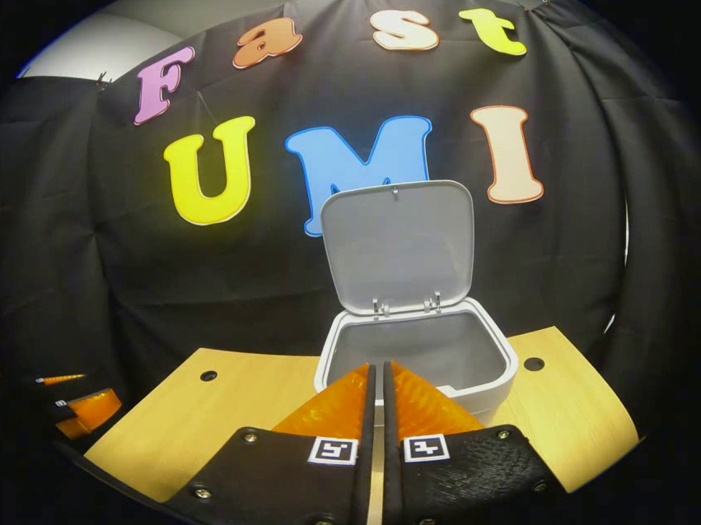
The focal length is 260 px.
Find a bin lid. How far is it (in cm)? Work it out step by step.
Pixel: (397, 226)
Opposite edges: (327, 254), (473, 240)
Apparent size = √((473 − 327)² + (254 − 240)²) = 147 px
Actual size ≈ 20.7 cm
Distance from the camera = focal length × actual size / apparent size = 260 × 20.7 / 147 = 36.6 cm
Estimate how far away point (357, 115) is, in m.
0.549
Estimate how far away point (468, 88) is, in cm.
52.5
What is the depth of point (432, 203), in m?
0.332
